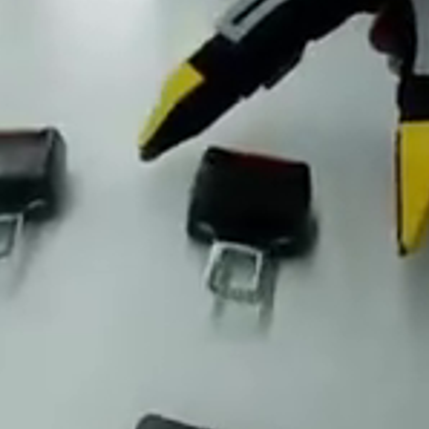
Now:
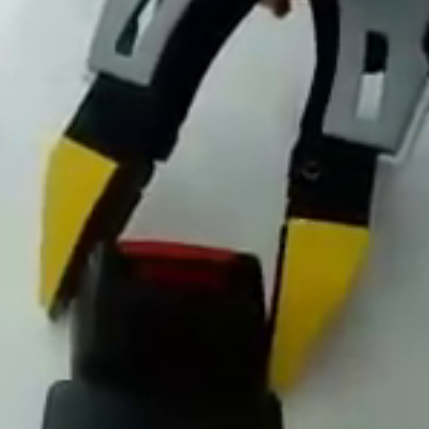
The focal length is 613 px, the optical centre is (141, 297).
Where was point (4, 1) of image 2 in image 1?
[135, 45]
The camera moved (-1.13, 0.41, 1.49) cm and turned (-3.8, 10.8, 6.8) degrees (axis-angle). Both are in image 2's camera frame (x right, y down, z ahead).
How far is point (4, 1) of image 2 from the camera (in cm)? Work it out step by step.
In image 1: (135, 45)
Lens distortion: too large to triangulate
Depth ≈ 39.3 cm
